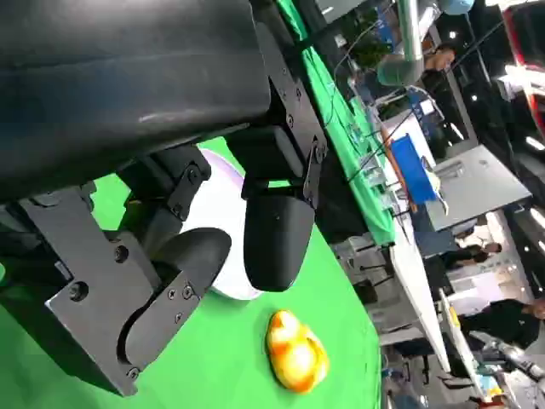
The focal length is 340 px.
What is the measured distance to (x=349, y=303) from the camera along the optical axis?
0.718m

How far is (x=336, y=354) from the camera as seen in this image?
0.566 metres

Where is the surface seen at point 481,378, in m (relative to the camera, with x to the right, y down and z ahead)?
(1.373, 1.167, 2.226)

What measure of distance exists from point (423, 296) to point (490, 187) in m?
0.547

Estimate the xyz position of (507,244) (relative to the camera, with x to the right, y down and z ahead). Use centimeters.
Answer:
(268.5, 44.8, 386.1)

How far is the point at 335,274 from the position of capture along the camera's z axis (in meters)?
0.710

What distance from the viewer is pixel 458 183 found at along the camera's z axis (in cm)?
134.3

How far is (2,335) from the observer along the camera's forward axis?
0.195 metres

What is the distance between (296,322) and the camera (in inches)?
17.45

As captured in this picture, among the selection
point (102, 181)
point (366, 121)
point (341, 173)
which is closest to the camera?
point (102, 181)

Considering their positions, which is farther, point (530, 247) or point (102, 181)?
point (530, 247)

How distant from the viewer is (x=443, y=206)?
1256 mm

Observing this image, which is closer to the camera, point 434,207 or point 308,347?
point 308,347

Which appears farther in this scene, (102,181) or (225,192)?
(225,192)

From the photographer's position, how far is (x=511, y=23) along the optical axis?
3.774 metres

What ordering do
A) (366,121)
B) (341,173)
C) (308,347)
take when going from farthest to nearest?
(366,121), (341,173), (308,347)

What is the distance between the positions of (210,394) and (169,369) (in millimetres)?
54

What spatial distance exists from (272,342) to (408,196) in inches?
35.65

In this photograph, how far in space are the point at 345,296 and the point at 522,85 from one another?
4654 millimetres

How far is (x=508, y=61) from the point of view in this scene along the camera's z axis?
399.5 cm

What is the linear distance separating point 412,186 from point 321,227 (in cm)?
33.7

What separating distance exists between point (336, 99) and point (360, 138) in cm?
16.6

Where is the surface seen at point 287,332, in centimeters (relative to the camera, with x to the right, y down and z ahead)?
(1.3, 15.7, 41.2)
